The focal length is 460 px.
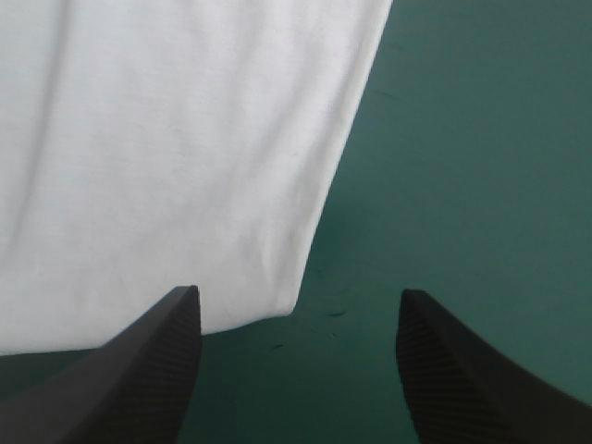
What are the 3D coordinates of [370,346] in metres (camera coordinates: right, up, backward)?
(0.036, -0.070, -0.220)

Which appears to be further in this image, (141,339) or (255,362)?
(255,362)

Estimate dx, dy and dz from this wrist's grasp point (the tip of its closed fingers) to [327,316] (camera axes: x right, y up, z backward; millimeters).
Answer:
(14, -23, -95)

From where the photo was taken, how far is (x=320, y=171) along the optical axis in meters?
0.206

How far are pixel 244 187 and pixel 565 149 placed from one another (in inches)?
5.95

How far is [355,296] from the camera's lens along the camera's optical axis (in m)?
0.217

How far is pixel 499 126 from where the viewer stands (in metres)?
0.213

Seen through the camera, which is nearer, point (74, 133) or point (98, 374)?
point (98, 374)

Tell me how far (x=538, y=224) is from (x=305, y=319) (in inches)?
4.72

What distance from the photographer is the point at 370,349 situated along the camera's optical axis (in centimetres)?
22.0

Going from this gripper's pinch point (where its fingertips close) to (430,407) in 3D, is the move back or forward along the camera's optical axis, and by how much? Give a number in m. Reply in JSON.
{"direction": "back", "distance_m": 0.024}

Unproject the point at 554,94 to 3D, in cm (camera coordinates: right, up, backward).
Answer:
(12.0, 4.9, -21.4)

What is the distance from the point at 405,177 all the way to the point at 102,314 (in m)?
0.152

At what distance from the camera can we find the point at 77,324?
0.208m

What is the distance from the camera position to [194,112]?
0.662 feet

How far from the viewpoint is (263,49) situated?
0.202 metres

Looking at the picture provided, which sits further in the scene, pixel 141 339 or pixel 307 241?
pixel 307 241

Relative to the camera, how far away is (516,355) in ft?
0.740

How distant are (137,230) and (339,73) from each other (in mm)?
115

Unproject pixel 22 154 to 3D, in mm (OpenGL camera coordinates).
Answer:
(-117, 20, -198)

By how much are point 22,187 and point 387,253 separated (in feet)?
0.542

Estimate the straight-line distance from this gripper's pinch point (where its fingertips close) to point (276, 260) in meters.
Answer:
0.087

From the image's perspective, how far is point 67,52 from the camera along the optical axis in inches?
7.68

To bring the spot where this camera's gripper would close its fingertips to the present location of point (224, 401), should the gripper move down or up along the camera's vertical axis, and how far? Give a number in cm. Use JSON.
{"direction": "down", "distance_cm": 6.3}

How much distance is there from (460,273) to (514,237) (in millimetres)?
31
